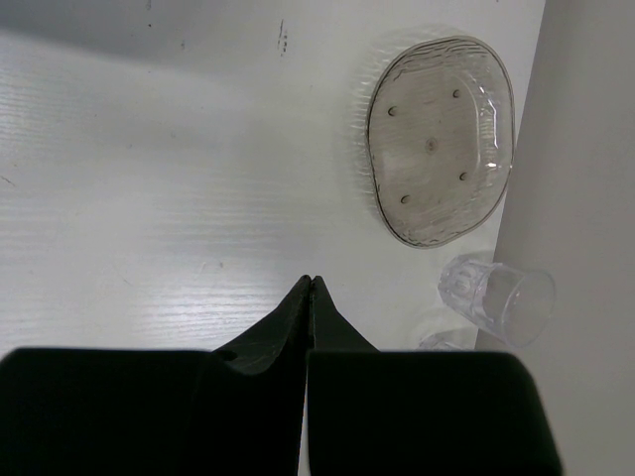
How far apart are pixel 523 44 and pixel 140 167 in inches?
12.40

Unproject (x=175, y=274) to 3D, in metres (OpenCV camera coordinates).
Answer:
(-0.087, 0.022, 0.224)

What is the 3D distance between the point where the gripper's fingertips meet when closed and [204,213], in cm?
10.4

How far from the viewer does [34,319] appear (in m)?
0.194

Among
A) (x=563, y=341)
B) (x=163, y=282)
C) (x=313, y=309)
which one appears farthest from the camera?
(x=563, y=341)

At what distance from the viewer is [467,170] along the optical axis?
12.66 inches

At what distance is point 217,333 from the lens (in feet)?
0.804

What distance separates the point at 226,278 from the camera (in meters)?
0.240

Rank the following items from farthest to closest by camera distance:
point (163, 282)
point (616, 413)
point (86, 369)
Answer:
point (616, 413) → point (163, 282) → point (86, 369)

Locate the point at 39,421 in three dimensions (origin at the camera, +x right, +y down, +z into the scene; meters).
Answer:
(-0.023, 0.015, 0.031)

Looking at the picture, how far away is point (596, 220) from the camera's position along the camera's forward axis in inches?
12.35

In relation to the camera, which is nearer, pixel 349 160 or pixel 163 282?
pixel 163 282

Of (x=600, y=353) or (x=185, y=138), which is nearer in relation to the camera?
(x=185, y=138)

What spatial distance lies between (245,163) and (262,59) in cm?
6.0

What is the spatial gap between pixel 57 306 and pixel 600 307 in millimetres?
379

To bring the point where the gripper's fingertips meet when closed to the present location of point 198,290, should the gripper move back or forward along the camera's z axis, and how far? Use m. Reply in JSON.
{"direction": "forward", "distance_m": 0.084}

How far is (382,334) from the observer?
316mm

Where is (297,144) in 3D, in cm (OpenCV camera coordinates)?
(-1.8, -5.7, 24.3)

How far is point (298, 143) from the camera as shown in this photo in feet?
0.798

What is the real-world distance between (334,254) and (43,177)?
0.173 meters

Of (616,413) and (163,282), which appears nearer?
(163,282)

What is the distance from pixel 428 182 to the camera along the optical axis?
0.994 feet

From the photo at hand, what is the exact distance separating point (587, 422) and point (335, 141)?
0.310 metres

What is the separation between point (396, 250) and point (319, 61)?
14.7cm

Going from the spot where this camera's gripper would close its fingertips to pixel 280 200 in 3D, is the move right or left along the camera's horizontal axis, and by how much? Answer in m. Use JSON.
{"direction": "left", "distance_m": 0.023}

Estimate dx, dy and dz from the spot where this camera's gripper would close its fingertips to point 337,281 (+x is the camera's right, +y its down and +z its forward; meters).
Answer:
(0.014, 0.014, 0.132)

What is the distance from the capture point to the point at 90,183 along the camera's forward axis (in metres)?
0.193
